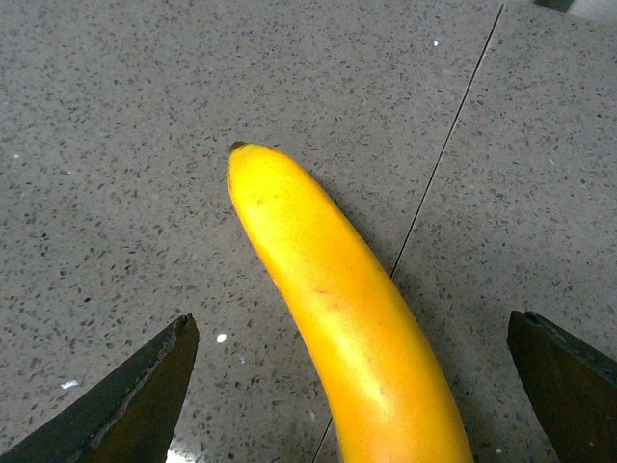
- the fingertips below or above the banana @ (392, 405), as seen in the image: above
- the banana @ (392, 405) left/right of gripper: right
